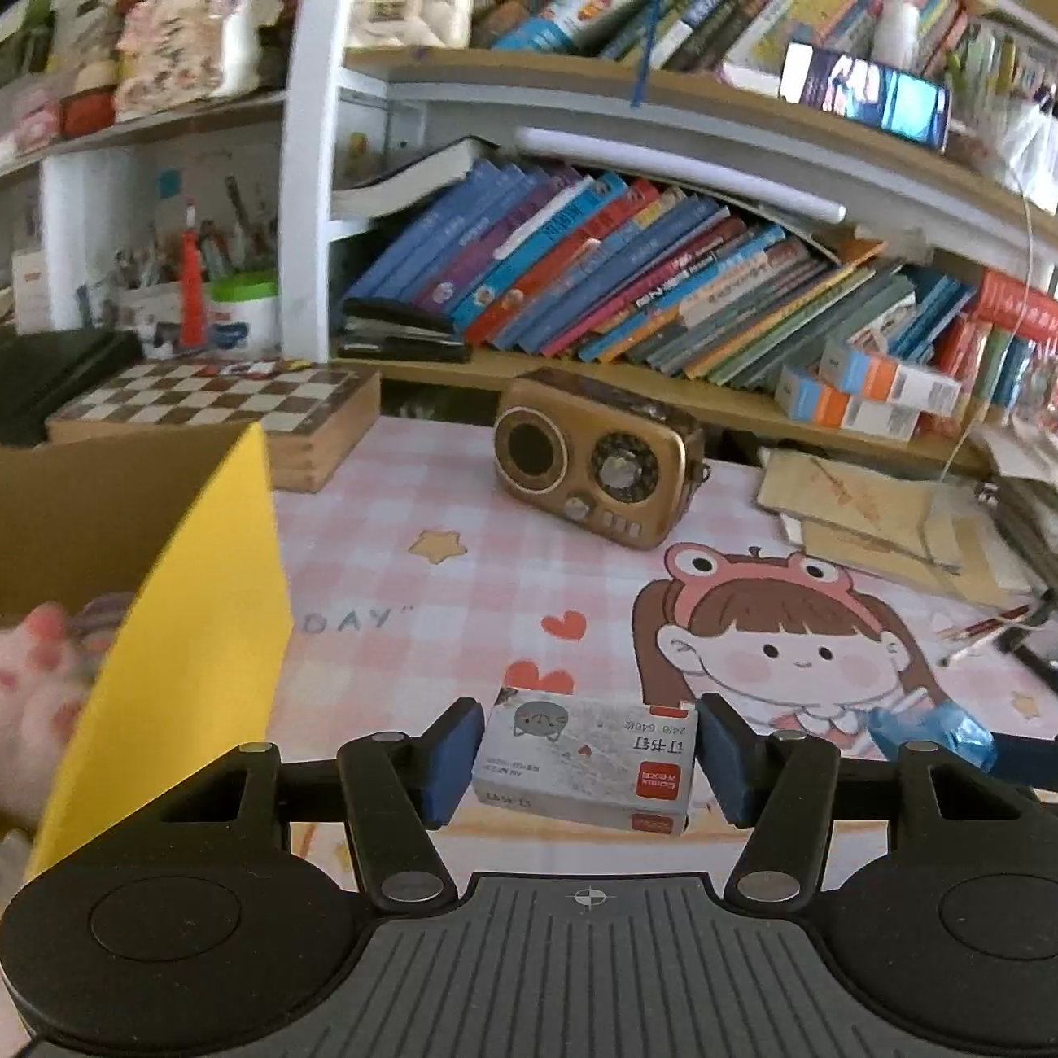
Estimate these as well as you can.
Measured across, the brown retro radio near [592, 453] comes to 8.9 centimeters.
At its longest, the brown retro radio near [592, 453] measures roughly 13.5 centimeters.
Of the brown retro radio near [592, 453] and the yellow box near [168, 516], the lower depth value goes to the yellow box.
In this image, the depth of the chessboard box near [303, 461] is roughly 37.8 centimeters.
